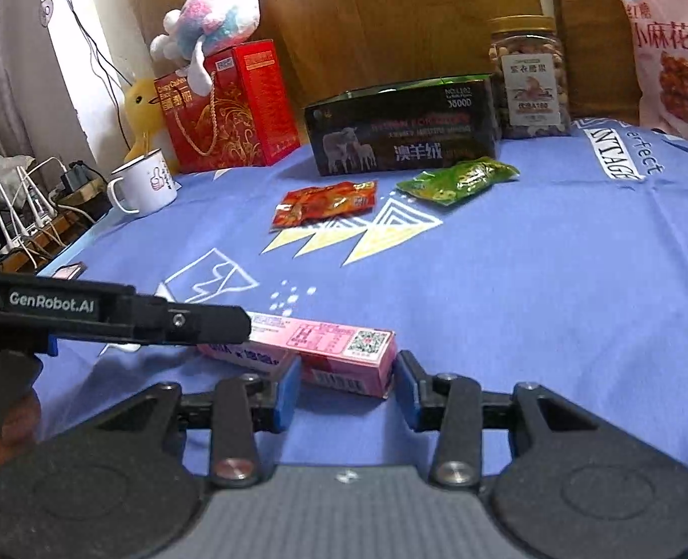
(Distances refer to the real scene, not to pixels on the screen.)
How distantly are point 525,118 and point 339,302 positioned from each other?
0.336m

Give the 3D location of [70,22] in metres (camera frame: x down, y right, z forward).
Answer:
(-0.604, -0.649, 0.539)

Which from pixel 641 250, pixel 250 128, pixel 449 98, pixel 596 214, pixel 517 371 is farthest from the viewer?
pixel 250 128

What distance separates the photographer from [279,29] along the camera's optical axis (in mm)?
516

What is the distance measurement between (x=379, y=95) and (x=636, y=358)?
0.318 meters

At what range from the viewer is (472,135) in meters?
0.319

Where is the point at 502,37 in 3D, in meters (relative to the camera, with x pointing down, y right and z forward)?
(-0.282, 0.186, 0.342)

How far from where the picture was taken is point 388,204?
0.303 m

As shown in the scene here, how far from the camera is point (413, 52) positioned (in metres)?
0.470

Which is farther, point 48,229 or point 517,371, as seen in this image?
point 48,229

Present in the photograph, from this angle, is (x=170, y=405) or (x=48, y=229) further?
(x=48, y=229)

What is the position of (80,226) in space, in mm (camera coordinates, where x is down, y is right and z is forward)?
(-121, -616, 711)

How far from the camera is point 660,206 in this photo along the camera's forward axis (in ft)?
0.613

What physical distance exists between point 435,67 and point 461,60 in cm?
4.1

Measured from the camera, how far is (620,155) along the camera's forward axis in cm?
27.7

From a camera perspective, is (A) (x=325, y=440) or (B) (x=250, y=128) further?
(B) (x=250, y=128)

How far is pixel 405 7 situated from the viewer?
0.426 metres

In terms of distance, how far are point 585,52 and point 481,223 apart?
36.1 centimetres

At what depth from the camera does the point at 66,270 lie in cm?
41.0

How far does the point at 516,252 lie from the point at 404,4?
0.434 metres

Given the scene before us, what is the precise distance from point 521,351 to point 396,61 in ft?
1.613

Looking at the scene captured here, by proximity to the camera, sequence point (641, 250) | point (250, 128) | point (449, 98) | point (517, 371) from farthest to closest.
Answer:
point (250, 128), point (449, 98), point (641, 250), point (517, 371)

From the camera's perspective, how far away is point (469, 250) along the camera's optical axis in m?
0.221
